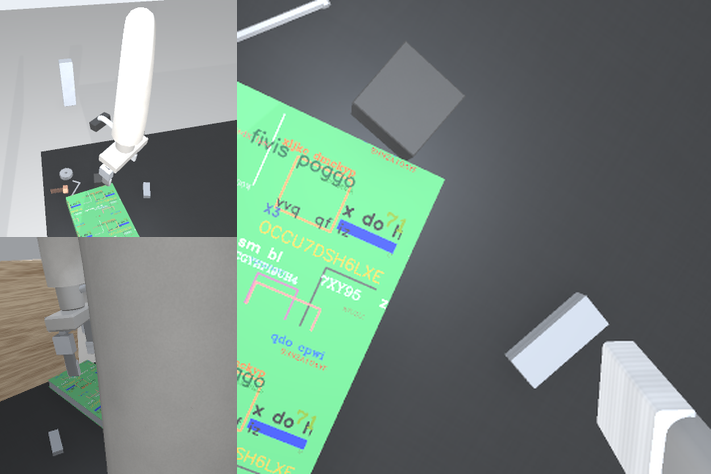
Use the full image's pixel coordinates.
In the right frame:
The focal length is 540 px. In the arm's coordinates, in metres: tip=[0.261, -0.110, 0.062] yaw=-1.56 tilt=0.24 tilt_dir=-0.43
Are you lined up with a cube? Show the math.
Cube: at (406, 102)
Going straight down, the gripper lands at: (378, 299)
Gap right in the image ≈ 0.017 m
Gap up in the image ≈ 0.099 m
Image right, in the arm's axes = (cos(yaw), sin(yaw)) = (cos(-1.56), sin(-1.56)) = (0.011, -1.000)
Image up, in the arm's axes = (-sin(yaw), cos(yaw)) = (1.000, 0.011)
Move = gap right · image right + gap up · image up = 0.017 · (0.011, -1.000) + 0.099 · (1.000, 0.011) = (0.099, -0.016) m
Goal = tip + move = (0.261, -0.110) + (0.099, -0.016) = (0.360, -0.126) m
Length of the move = √(0.099² + (-0.016)²) = 0.100 m
Lined up (within 0.02 m)? 0.100 ≥ 0.02, so no
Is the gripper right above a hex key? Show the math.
Hex key: at (260, 28)
Going straight down, the gripper lands at: (378, 299)
Gap right in the image ≈ -0.055 m
Gap up in the image ≈ 0.146 m
Image right, in the arm's axes = (cos(yaw), sin(yaw)) = (cos(-1.56), sin(-1.56)) = (0.011, -1.000)
Image up, in the arm's axes = (-sin(yaw), cos(yaw)) = (1.000, 0.011)
Move = gap right · image right + gap up · image up = -0.055 · (0.011, -1.000) + 0.146 · (1.000, 0.011) = (0.145, 0.057) m
Goal = tip + move = (0.261, -0.110) + (0.145, 0.057) = (0.406, -0.053) m
Length of the move = √(0.145² + 0.057²) = 0.156 m
Lined up (within 0.02 m)? 0.156 ≥ 0.02, so no
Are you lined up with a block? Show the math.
Block: at (556, 338)
Going straight down, the gripper lands at: (378, 299)
Gap right in the image ≈ 0.102 m
Gap up in the image ≈ -0.032 m
Image right, in the arm's axes = (cos(yaw), sin(yaw)) = (cos(-1.56), sin(-1.56)) = (0.011, -1.000)
Image up, in the arm's axes = (-sin(yaw), cos(yaw)) = (1.000, 0.011)
Move = gap right · image right + gap up · image up = 0.102 · (0.011, -1.000) + (-0.032) · (1.000, 0.011) = (-0.031, -0.102) m
Goal = tip + move = (0.261, -0.110) + (-0.031, -0.102) = (0.230, -0.212) m
Length of the move = √((-0.031)² + (-0.102)²) = 0.107 m
Lined up (within 0.02 m)? 0.107 ≥ 0.02, so no
